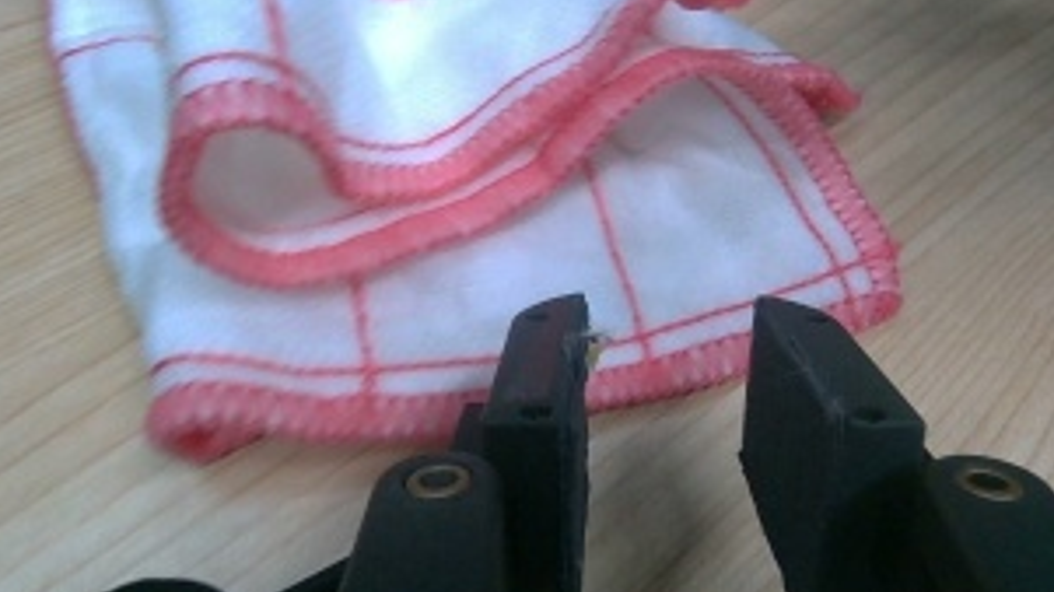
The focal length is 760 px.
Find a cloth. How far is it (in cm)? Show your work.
Position in the image: (435, 117)
Edges: (99, 189), (821, 124)
Size in pixels = √((821 - 99)² + (189 - 124)²) = 725 px
Actual size ≈ 12.9 cm
Depth = focal length × actual size / size in pixels = 760 × 12.9 / 725 = 13.5 cm
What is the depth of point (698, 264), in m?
0.14
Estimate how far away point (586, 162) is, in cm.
13.8
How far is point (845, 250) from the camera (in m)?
0.14
